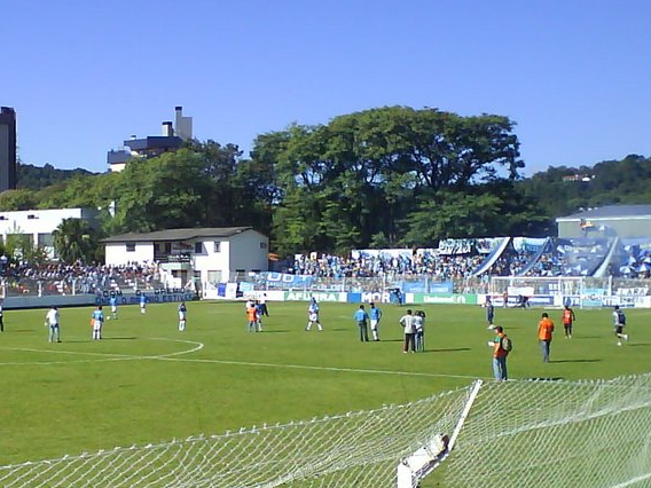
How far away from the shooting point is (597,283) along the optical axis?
65.1 metres

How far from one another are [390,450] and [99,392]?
53.9 feet

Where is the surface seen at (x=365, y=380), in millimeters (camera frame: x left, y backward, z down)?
(-947, -24985, 3304)

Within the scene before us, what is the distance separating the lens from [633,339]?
127ft

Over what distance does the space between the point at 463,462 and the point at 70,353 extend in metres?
25.9

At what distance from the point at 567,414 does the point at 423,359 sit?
2026cm

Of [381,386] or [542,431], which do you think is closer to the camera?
[542,431]

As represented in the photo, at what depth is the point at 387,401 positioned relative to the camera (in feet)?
68.7

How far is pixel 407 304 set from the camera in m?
70.2

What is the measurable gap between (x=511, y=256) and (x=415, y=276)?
7540 mm

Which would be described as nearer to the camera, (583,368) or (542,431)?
(542,431)

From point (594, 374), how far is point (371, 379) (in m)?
5.94

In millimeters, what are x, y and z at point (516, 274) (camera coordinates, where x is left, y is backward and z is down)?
(-13320, -74093, 2176)

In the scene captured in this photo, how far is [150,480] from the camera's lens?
37.3 feet

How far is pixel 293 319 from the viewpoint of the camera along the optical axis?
2096 inches

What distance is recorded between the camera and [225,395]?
2174 cm

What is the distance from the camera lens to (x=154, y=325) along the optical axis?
48592mm

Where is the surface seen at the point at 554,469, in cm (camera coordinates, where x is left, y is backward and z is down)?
(-223, -1029, 221)

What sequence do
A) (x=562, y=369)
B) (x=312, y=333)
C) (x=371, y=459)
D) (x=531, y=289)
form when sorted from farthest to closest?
(x=531, y=289) > (x=312, y=333) > (x=562, y=369) > (x=371, y=459)

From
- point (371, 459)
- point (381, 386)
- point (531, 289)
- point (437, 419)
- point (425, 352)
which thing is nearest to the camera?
point (371, 459)

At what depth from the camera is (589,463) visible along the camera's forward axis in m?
10.3

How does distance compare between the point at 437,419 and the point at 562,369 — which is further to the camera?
the point at 562,369

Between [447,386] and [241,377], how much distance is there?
5.18m
